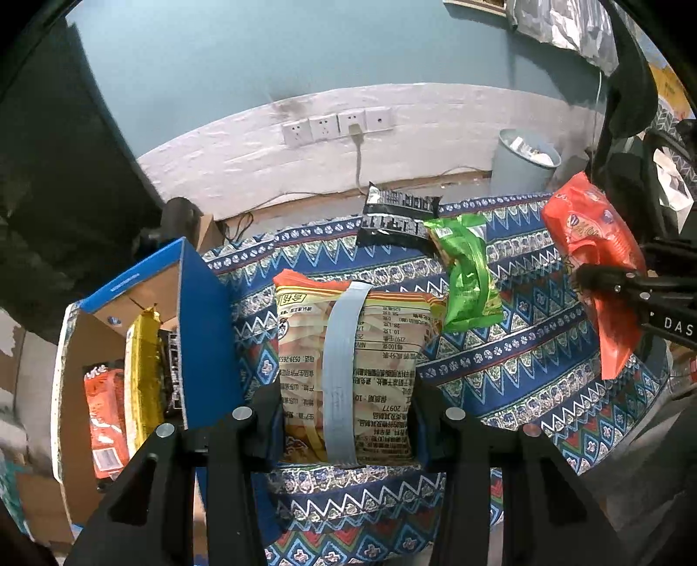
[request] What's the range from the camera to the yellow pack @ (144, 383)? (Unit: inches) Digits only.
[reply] 7
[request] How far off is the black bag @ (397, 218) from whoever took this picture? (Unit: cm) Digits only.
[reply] 31
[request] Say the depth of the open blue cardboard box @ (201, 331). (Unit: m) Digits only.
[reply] 0.22
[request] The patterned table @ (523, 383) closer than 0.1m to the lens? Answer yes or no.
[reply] no
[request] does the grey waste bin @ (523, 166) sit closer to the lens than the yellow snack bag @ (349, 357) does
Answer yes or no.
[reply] no
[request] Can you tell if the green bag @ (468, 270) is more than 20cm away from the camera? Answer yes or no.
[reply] yes
